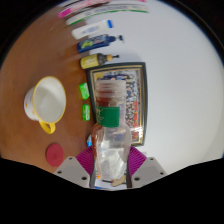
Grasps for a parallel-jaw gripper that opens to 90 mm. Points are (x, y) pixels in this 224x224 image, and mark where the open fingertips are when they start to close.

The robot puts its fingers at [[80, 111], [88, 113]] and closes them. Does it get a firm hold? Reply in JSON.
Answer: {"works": true}

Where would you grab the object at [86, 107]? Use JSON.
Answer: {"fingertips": [[83, 103], [84, 121]]}

